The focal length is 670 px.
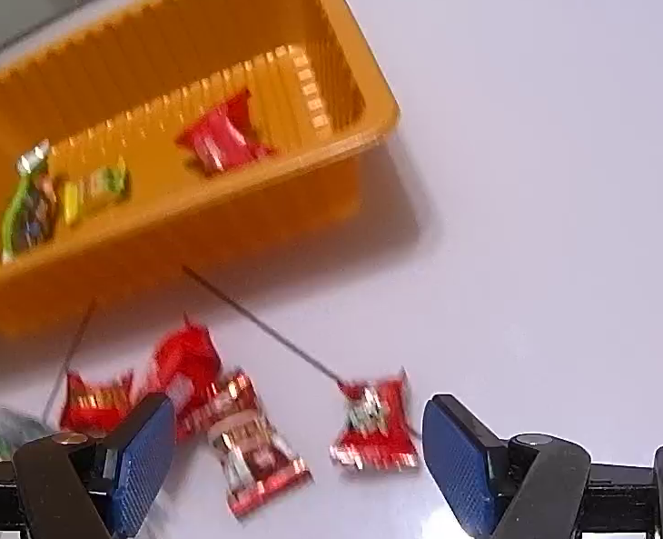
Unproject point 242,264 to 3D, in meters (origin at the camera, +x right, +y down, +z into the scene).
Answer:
(-0.045, -0.003, 0.342)

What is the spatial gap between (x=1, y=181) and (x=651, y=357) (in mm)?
406

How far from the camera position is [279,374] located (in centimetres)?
29.6

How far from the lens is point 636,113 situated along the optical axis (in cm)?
32.5

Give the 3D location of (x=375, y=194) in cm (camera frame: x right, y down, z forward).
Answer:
(2.3, -3.8, 34.4)

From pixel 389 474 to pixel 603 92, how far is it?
0.762ft

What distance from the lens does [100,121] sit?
17.79 inches

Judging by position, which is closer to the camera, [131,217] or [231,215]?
[131,217]

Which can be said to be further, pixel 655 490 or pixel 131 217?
pixel 131 217

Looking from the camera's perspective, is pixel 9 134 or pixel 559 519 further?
pixel 9 134

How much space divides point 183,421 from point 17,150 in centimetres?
28.1

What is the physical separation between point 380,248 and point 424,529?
136mm

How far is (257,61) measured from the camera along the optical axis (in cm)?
44.0

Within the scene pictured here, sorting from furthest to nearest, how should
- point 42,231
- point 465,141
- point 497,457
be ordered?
point 42,231 > point 465,141 > point 497,457

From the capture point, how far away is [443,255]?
0.309 meters

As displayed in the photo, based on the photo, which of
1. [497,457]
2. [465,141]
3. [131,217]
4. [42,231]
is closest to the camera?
[497,457]

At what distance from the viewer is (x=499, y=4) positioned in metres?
0.414

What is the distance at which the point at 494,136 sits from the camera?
34.4 cm

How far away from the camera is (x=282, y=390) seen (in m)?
0.292

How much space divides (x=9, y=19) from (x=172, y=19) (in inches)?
47.93

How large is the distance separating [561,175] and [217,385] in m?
0.189

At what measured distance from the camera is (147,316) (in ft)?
1.112

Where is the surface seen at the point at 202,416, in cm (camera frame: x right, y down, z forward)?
(-5.3, 6.2, 27.5)
